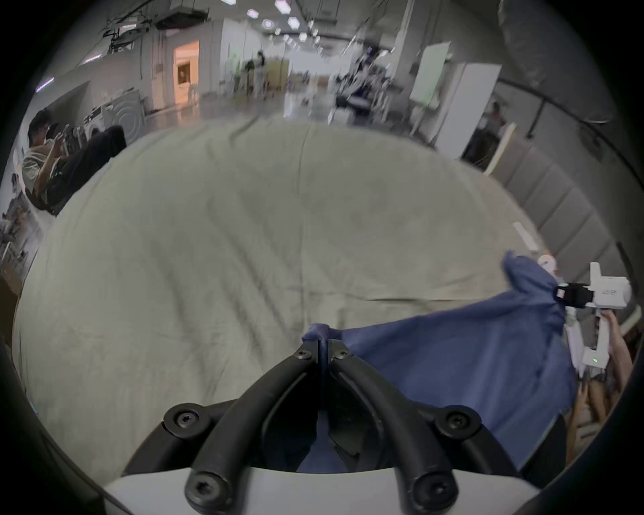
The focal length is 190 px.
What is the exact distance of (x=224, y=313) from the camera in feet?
0.633

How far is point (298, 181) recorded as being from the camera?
1.283 feet

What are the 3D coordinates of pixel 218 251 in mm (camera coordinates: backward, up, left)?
(-242, 9, 145)

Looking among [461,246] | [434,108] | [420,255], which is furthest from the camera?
[434,108]

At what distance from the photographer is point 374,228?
1.105 ft

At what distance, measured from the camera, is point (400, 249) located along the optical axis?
1.040 feet

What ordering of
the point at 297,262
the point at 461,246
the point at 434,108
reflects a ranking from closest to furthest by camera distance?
the point at 297,262 < the point at 461,246 < the point at 434,108

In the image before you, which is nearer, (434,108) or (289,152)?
(289,152)

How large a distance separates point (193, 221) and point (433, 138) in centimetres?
385.7

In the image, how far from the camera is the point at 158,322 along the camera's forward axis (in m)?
0.163

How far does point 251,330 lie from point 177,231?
0.673ft

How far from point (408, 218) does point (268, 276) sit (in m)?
0.319

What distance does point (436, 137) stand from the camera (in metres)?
2.544

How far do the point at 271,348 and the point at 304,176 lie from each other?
364 millimetres

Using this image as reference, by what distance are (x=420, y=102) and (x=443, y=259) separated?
4.102 meters

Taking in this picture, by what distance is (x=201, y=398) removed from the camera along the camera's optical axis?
0.130 meters

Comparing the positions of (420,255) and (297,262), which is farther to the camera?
(420,255)

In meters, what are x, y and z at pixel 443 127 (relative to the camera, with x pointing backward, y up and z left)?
(-2.287, 2.195, -2.041)

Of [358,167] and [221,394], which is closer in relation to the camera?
[221,394]

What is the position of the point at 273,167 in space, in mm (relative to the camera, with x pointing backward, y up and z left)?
(-414, 216, 117)

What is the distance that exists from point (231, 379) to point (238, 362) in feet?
0.064

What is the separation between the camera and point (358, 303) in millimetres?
236

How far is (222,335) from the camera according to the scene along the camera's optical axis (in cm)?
17.7
